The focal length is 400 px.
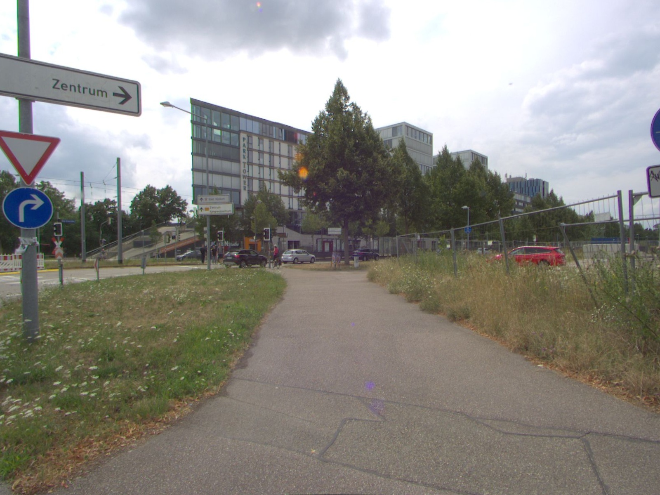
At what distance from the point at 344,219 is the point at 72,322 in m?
26.4

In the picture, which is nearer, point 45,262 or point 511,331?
point 511,331

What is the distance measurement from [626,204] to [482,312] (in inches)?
114

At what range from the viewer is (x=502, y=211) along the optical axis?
2180 inches

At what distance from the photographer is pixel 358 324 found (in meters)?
7.72

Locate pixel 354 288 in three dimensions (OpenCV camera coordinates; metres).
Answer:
(0.90, 1.44, 14.84)

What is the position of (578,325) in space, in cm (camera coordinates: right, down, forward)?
(351, 106, 570)

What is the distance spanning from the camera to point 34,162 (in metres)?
6.04

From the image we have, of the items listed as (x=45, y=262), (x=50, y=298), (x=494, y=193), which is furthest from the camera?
(x=494, y=193)

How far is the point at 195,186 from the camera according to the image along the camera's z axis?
77835 mm

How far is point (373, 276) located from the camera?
1756cm

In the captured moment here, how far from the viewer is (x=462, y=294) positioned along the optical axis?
8.41 metres

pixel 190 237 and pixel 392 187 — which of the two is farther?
pixel 190 237

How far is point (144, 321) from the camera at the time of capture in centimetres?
750

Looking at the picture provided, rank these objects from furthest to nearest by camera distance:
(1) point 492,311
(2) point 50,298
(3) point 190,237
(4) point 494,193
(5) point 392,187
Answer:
(3) point 190,237, (4) point 494,193, (5) point 392,187, (2) point 50,298, (1) point 492,311

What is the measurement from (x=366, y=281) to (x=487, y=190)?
3516cm

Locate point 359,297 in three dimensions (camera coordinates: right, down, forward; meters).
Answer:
(0.90, 1.44, 12.16)

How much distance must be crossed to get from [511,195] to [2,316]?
57.0 m

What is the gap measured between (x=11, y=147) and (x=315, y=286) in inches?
448

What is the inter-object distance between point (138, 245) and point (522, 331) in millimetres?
79747

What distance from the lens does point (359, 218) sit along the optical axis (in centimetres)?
3203

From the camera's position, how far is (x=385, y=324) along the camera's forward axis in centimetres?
762

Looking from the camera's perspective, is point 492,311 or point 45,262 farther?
point 45,262
